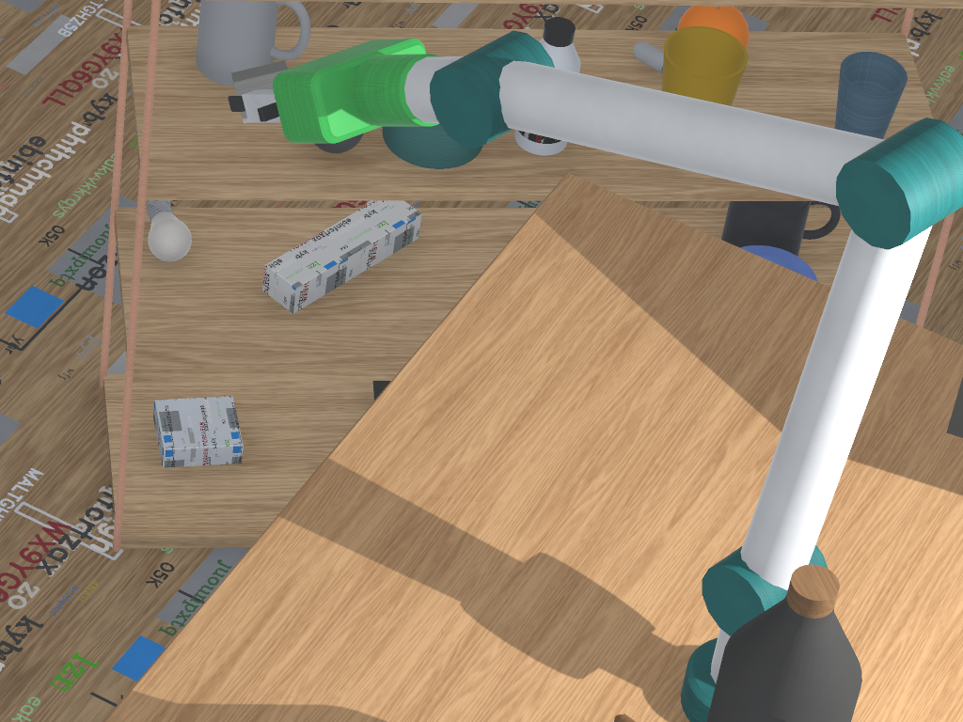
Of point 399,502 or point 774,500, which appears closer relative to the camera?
point 774,500

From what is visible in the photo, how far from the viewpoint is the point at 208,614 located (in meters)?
2.565

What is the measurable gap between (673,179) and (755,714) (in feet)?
4.542

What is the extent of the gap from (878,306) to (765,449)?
51.6cm

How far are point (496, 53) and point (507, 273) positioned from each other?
45.9 centimetres

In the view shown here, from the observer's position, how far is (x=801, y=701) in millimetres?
2242

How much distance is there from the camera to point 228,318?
12.190ft

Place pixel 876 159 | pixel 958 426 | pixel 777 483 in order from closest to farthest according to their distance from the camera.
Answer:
1. pixel 876 159
2. pixel 777 483
3. pixel 958 426

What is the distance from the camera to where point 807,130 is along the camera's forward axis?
2241 mm

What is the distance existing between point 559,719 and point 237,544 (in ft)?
4.415

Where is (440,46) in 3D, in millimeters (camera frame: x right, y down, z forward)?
(-41, -317, 3685)

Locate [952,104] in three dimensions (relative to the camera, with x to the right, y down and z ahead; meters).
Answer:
(0.583, -0.317, 4.528)

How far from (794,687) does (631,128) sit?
1.218ft

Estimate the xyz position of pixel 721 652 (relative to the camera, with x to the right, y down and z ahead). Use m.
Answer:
(0.165, 0.200, 2.507)

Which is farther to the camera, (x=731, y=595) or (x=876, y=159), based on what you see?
(x=731, y=595)

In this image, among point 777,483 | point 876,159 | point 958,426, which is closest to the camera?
point 876,159

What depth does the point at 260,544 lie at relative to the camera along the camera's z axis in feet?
8.593

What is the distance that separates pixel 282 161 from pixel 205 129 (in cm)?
8.5

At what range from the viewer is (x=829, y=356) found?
2.288 meters

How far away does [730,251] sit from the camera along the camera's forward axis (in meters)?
2.911

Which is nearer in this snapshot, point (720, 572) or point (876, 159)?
point (876, 159)

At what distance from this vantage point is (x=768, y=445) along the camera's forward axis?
2755 millimetres

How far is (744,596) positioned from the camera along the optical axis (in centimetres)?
244.3
